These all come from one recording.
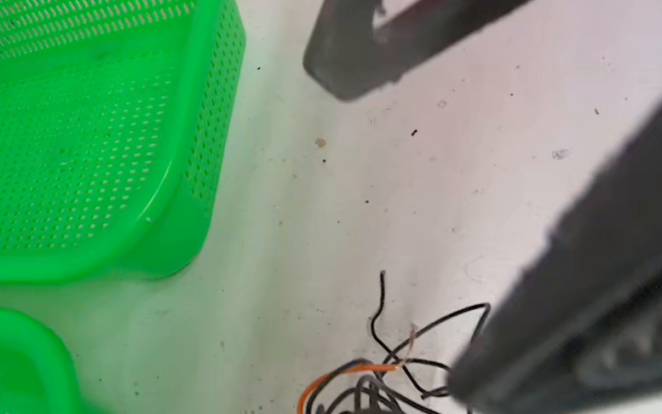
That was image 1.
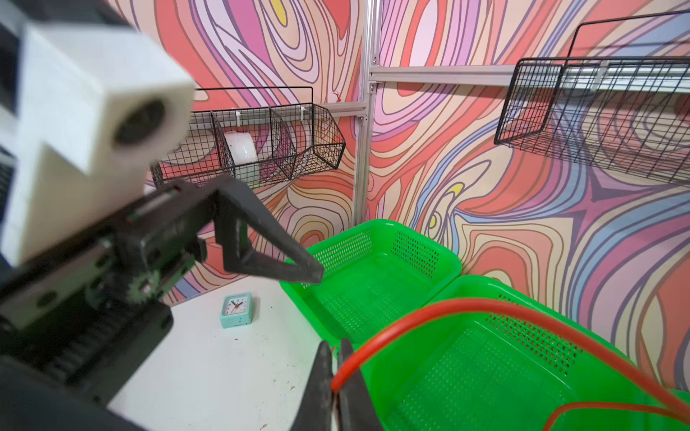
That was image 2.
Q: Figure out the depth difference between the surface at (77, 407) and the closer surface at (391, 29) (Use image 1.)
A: 4.8 inches
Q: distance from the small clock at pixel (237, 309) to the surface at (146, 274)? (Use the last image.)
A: 17.8 inches
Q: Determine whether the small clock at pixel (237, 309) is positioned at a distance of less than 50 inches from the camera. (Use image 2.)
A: yes
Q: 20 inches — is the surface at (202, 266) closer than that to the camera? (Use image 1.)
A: yes
